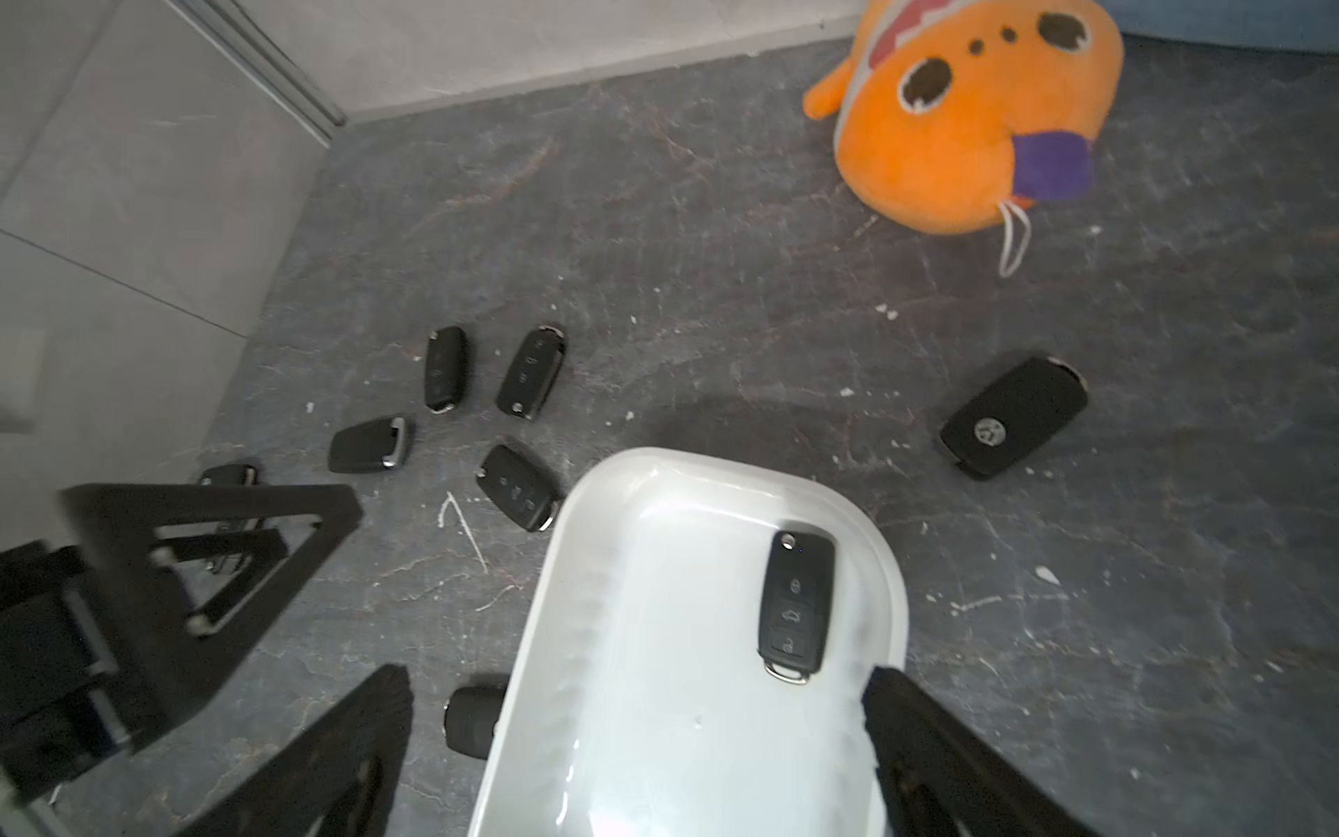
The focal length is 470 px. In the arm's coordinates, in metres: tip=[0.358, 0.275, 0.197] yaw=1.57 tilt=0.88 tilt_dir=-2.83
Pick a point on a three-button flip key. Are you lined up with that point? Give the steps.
Three-button flip key: at (802, 562)
Spot straight below the gripper: (757, 641)
Gap right in the image ≈ 0.026 m
Gap up in the image ≈ 0.036 m
Image right, in the arm's axes = (cos(yaw), sin(yaw)) = (cos(1.57), sin(1.57)) = (0.001, 1.000)
Image up, in the arm's axes = (-sin(yaw), cos(yaw)) = (-1.000, 0.001)
Move = gap right × image right + gap up × image up = 0.026 × (0.001, 1.000) + 0.036 × (-1.000, 0.001) = (-0.036, 0.026) m
Target = tip + move = (0.358, 0.275) + (-0.036, 0.026) = (0.322, 0.301) m
Length of the move = √((-0.036)² + 0.026²) = 0.044 m
Lined up (within 0.02 m)? 0.044 ≥ 0.02, so no
